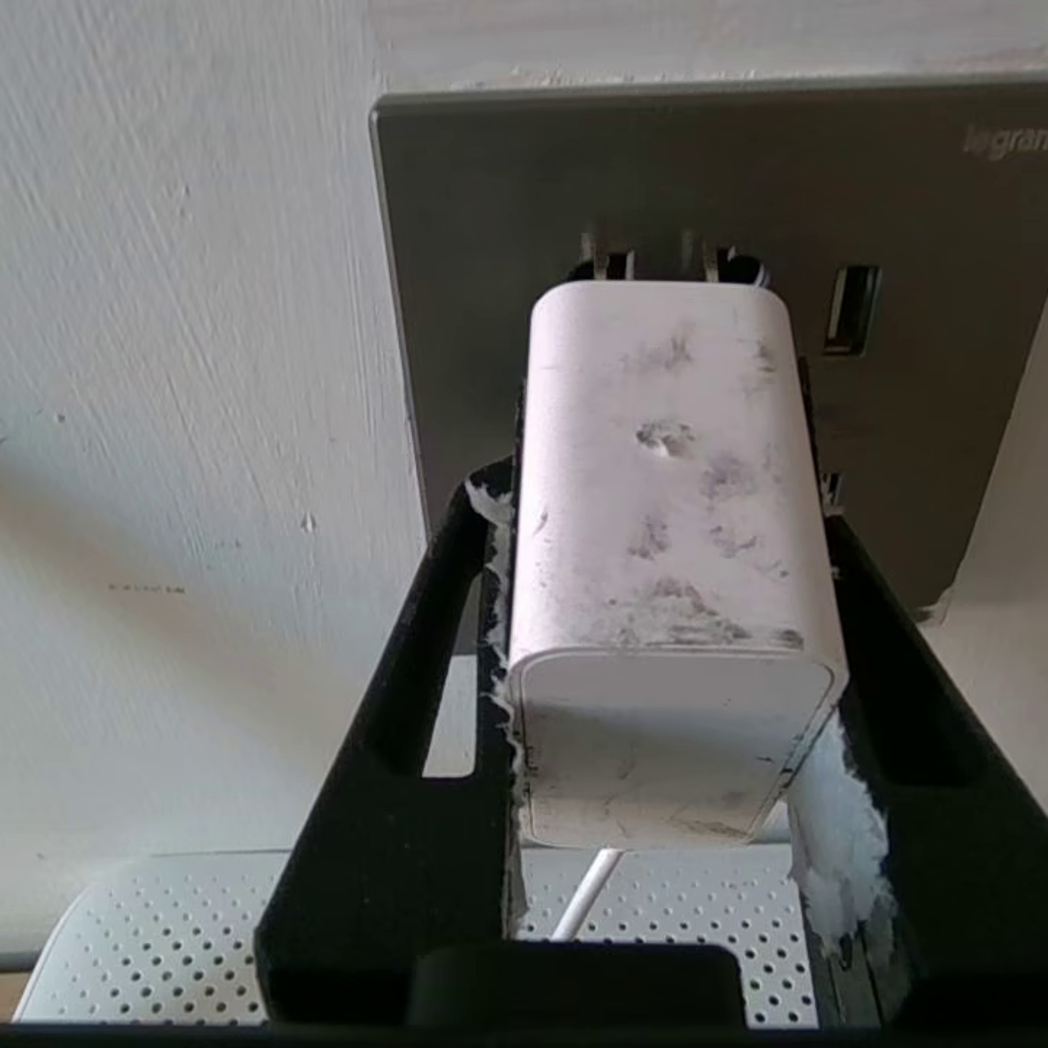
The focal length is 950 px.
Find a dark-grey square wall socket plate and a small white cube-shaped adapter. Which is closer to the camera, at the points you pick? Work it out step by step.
Dark-grey square wall socket plate: pixel (908, 176), depth ~ 11.4 cm
Small white cube-shaped adapter: pixel (676, 681), depth ~ 8.6 cm
Comparison: 8.6 < 11.4
Closer: small white cube-shaped adapter
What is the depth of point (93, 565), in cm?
15.9
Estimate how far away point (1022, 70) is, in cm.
11.3
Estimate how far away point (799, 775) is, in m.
0.097
